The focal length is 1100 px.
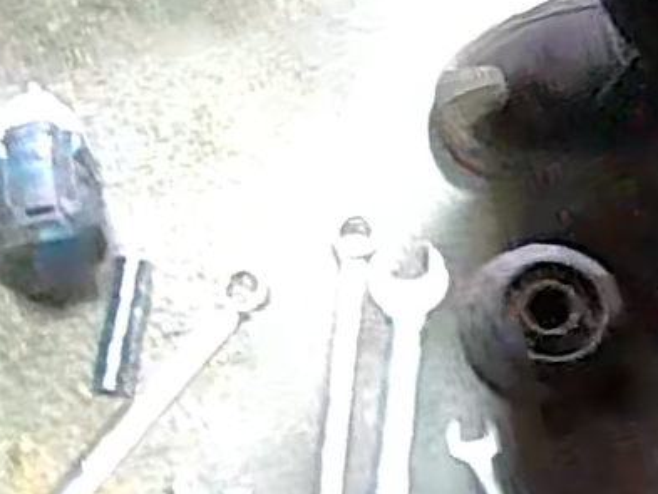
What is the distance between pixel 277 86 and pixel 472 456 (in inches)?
9.98

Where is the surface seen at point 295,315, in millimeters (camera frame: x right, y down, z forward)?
(-18, 38, 615)

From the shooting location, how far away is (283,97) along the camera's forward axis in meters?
0.670

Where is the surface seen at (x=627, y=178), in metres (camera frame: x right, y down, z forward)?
(0.168, -0.039, 0.614)

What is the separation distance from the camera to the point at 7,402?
0.614m

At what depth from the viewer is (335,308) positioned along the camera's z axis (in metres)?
0.615

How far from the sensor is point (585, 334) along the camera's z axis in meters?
0.564

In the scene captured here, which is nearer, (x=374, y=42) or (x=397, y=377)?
(x=397, y=377)

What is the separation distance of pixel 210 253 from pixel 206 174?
0.172ft

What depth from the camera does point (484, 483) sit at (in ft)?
1.886

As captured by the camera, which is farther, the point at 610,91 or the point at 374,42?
the point at 374,42

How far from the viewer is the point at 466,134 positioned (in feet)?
2.028

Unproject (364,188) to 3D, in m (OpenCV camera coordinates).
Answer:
(0.021, -0.034, 0.640)

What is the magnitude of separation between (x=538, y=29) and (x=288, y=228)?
0.185 metres

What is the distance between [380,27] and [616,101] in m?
0.157

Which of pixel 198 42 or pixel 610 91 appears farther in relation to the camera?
pixel 198 42

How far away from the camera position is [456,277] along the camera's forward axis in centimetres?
61.6

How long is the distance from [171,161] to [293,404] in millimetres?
169

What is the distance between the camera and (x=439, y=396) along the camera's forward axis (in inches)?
23.31

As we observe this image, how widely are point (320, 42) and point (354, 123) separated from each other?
0.197 ft

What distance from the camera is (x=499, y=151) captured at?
623mm
